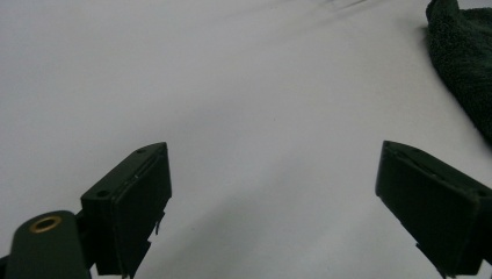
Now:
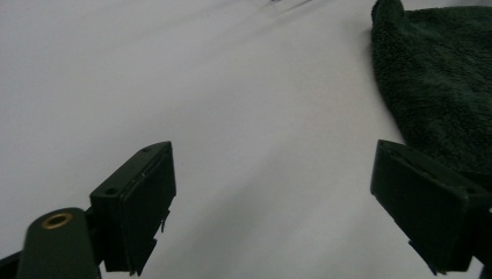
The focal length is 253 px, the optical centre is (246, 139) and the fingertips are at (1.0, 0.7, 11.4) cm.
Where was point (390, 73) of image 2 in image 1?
[452, 58]
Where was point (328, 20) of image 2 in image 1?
[383, 17]
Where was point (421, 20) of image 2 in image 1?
[474, 17]
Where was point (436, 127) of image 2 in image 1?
out of view
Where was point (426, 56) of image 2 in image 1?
[484, 45]
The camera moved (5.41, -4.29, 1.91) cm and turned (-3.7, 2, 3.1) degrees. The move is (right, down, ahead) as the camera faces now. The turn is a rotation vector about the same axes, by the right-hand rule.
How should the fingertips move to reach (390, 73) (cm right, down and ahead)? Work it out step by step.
Match in image 1: (452, 58)
Lens distortion: small
Without the rotation = (452, 58) rotated by (3.7, -2, -3.1) degrees = (437, 31)
Parallax in x = 437 - 390 = 47 px
Pixels from centre = 437 - 246 = 191 px
Depth = (focal length * move right - pixels from centre * move ahead) / parallax = (253 * 5.41 - 191 * 1.91) / 47 = (1368.73 - 364.81) / 47 = 1003.92 / 47 = 21.4 cm
Right of the camera ≈ 12.4 cm
Down from the camera ≈ -5.6 cm
From the fingertips = (right, down, depth) - fingertips = (12.4, -5.6, 21.4) - (1.0, 0.7, 11.4) = (11.4, -6.3, 10.0) cm
If I closed now, would that point be between the fingertips? no
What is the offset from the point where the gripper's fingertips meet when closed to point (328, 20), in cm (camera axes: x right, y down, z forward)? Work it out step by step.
Match in image 1: (383, 17)
Lens distortion: small
Without the rotation = (383, 17) rotated by (3.7, -2, -3.1) degrees = (369, -9)
Parallax in x = 369 - 328 = 41 px
Pixels from centre = 369 - 246 = 123 px
Depth = (focal length * move right - pixels from centre * move ahead) / parallax = (253 * 5.41 - 123 * 1.91) / 41 = (1368.73 - 234.93) / 41 = 1133.8 / 41 = 27.7 cm
Right of the camera ≈ 9.2 cm
Down from the camera ≈ -13.2 cm
From the fingertips = (right, down, depth) - fingertips = (9.2, -13.2, 27.7) - (1.0, 0.7, 11.4) = (8.2, -13.9, 16.3) cm
If I closed now, would that point be between the fingertips? no
